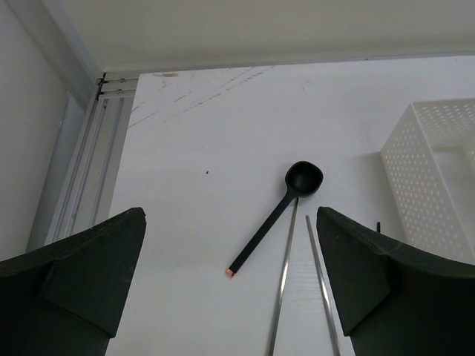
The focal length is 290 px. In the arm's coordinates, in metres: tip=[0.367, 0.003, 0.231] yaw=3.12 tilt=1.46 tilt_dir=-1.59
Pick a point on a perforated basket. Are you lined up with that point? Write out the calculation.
Perforated basket: at (427, 153)
Where the gripper would land if lowered straight down: (244, 298)
Gap right in the image ~ 0.202 m
Gap up in the image ~ 0.123 m
Image right, in the arm's axes = (cos(yaw), sin(yaw)) = (cos(3.12), sin(3.12)) = (-1.000, 0.022)
Image up, in the arm's axes = (-sin(yaw), cos(yaw)) = (-0.022, -1.000)
Move = gap right * image right + gap up * image up = 0.202 * (-1.000, 0.022) + 0.123 * (-0.022, -1.000) = (-0.205, -0.119) m
Target = tip + move = (0.367, 0.003) + (-0.205, -0.119) = (0.162, -0.116) m
Distance to move = sqrt((-0.205)**2 + (-0.119)**2) = 0.237 m
Lined up (within 0.02 m)? 0.237 >= 0.02, so no
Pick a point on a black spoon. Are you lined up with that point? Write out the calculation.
Black spoon: at (304, 177)
Where the gripper would land if lowered straight down: (244, 298)
Gap right in the image ~ 0.084 m
Gap up in the image ~ 0.148 m
Image right, in the arm's axes = (cos(yaw), sin(yaw)) = (cos(3.12), sin(3.12)) = (-1.000, 0.022)
Image up, in the arm's axes = (-sin(yaw), cos(yaw)) = (-0.022, -1.000)
Move = gap right * image right + gap up * image up = 0.084 * (-1.000, 0.022) + 0.148 * (-0.022, -1.000) = (-0.087, -0.146) m
Target = tip + move = (0.367, 0.003) + (-0.087, -0.146) = (0.280, -0.143) m
Distance to move = sqrt((-0.087)**2 + (-0.146)**2) = 0.170 m
Lined up (within 0.02 m)? 0.170 >= 0.02, so no
